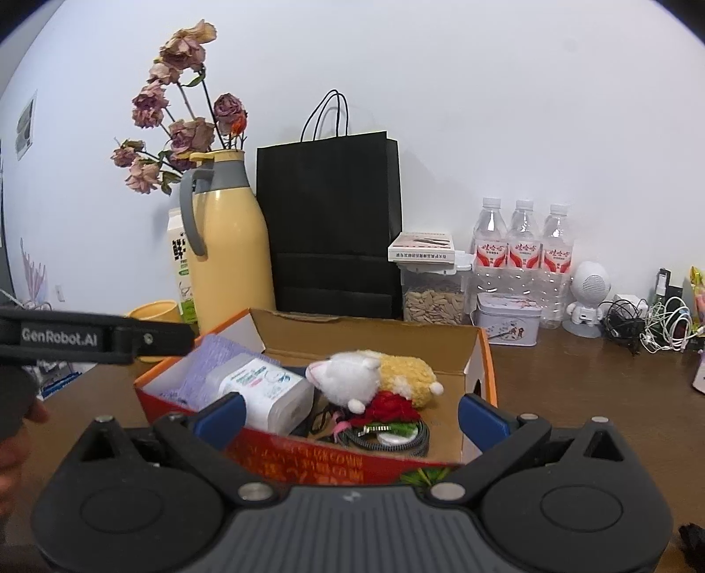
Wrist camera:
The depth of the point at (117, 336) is 11.3 cm.
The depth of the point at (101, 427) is 6.8 cm.
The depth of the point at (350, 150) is 47.0 cm.
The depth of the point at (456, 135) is 50.6 cm.
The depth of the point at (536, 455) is 7.4 cm.
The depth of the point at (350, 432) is 28.5 cm.
